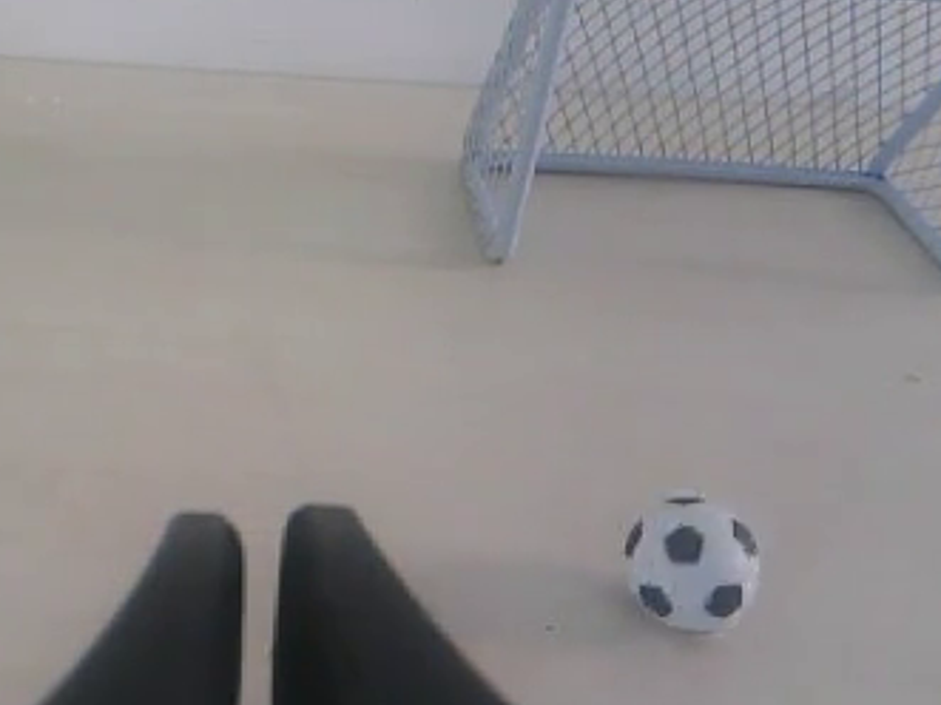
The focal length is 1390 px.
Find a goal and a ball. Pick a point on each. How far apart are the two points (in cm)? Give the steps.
Goal: pixel (786, 109), depth ≈ 65.1 cm
Ball: pixel (692, 564), depth ≈ 36.9 cm
Gap in the image plane ≈ 20.4 cm
Depth gap = 65.1 − 36.9 = 28.2 cm
Distance = √(gap in the image plane² + depth gap²) = √(20.4² + 28.2²) = 34.8 cm
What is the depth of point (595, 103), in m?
0.659
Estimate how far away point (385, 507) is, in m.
0.423
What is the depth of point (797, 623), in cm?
39.2
